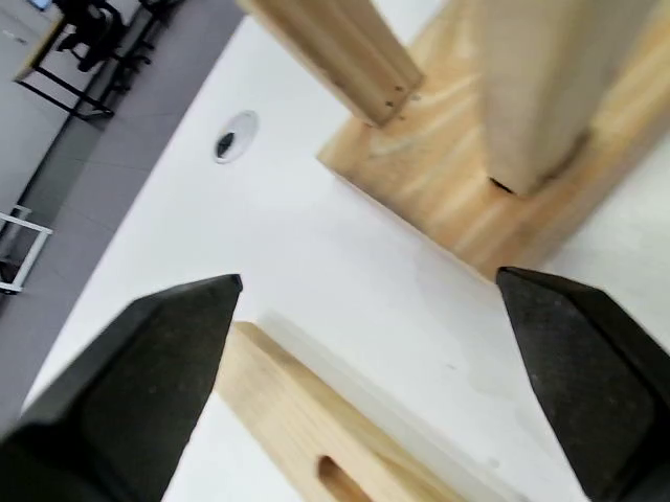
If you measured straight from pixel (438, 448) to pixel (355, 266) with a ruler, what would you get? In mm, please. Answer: approx. 109 millimeters
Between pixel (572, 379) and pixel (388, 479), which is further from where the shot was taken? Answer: pixel (388, 479)
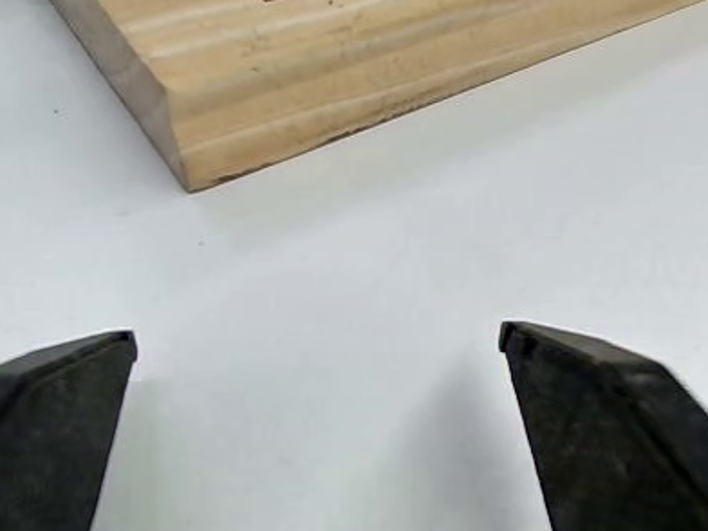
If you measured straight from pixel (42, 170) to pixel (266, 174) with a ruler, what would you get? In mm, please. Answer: approx. 57 millimeters
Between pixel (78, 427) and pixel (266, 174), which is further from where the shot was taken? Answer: pixel (266, 174)
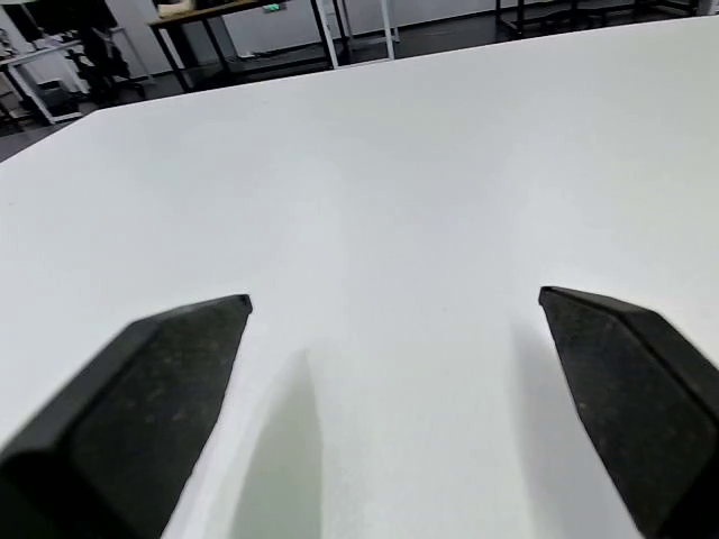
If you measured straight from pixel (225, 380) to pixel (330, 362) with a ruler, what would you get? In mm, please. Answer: approx. 46 millimeters
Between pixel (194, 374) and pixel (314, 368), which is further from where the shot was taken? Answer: pixel (314, 368)
